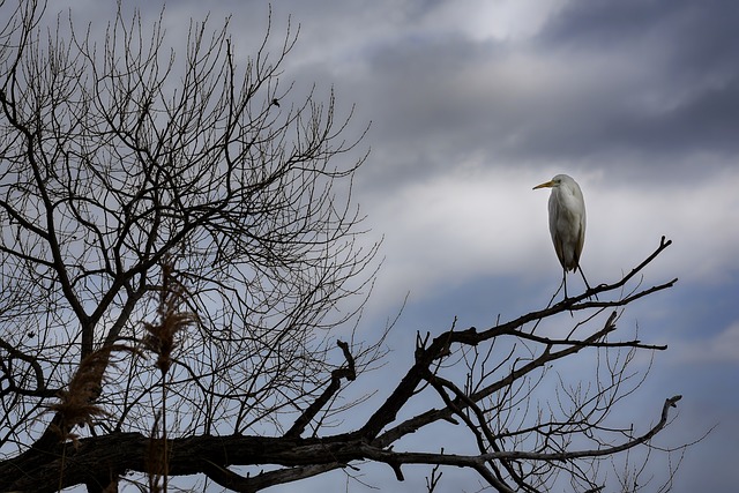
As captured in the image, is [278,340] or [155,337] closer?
[155,337]

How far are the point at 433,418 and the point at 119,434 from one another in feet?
6.37

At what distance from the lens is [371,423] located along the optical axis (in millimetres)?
11195

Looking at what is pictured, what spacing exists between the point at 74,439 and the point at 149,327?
1.19 meters

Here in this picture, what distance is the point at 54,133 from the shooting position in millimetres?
13398

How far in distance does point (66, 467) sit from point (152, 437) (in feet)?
20.6

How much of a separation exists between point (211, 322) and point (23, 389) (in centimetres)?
140

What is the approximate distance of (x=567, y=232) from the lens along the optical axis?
17.1 metres

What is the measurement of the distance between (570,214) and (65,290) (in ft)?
18.8

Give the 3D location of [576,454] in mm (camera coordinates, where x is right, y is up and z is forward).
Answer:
(1204, -1207, 10750)

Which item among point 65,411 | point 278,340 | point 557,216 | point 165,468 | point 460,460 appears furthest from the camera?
point 557,216

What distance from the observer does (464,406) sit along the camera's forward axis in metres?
11.8

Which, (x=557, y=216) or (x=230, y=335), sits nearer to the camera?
(x=230, y=335)

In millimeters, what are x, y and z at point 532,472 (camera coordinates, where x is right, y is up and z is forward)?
(984, -1363, 11148)

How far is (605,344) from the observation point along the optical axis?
36.0 ft

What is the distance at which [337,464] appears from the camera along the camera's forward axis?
11.3 meters

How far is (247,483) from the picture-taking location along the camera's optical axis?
11352 millimetres

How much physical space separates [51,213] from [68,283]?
51 centimetres

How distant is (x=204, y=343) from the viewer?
12414 mm

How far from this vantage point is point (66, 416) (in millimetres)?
6320

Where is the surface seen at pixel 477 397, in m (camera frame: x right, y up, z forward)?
(0.70, -0.98, 12.02)

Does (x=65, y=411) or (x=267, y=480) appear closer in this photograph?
(x=65, y=411)

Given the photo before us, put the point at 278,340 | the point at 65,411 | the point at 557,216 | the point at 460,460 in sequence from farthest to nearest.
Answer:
the point at 557,216 → the point at 278,340 → the point at 460,460 → the point at 65,411
